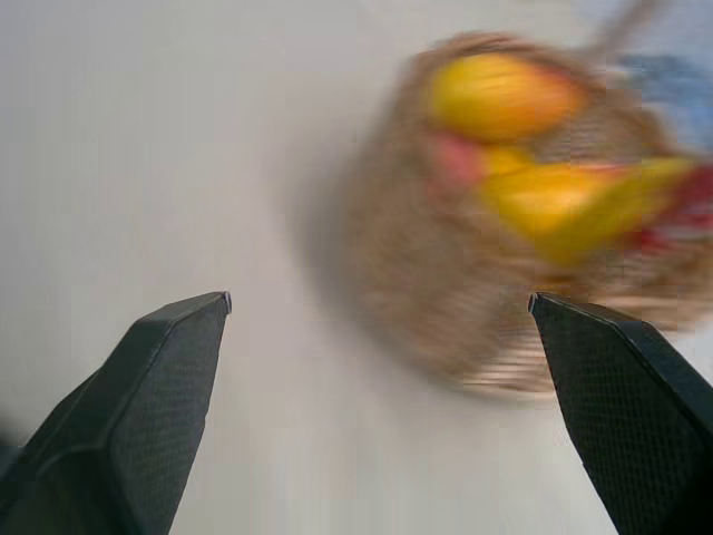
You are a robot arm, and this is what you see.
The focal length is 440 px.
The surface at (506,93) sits 242 mm from the camera.
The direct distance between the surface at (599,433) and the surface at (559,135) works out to 234 mm.
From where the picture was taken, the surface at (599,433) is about 75 mm away.
